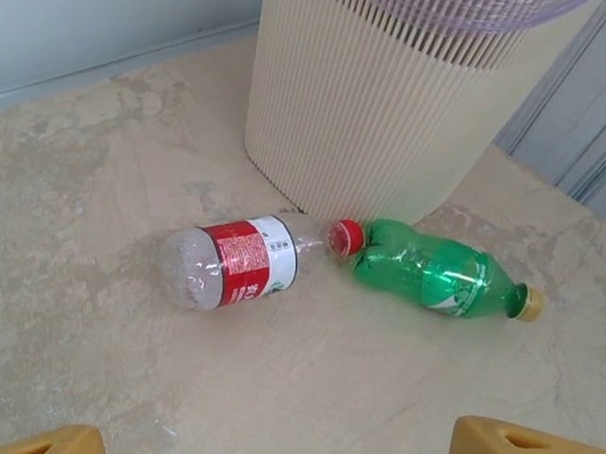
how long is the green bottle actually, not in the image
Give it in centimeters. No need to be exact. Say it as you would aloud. Nineteen centimetres
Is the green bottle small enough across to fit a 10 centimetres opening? Yep
